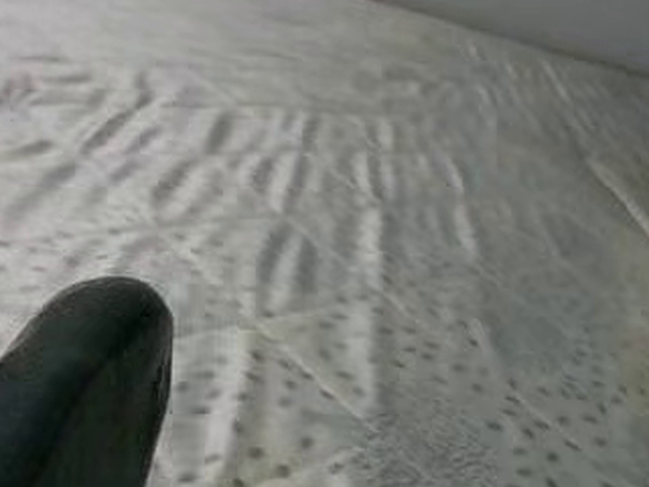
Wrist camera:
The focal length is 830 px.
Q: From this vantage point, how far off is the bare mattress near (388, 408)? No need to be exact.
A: About 0.39 meters.
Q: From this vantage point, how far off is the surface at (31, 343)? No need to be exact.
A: About 0.08 meters.
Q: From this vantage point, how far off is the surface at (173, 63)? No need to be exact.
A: About 0.79 meters.
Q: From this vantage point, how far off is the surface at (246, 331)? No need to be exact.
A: About 0.42 meters.
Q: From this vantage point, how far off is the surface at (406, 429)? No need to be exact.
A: About 0.38 meters.
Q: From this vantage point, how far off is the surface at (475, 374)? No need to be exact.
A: About 0.44 meters.
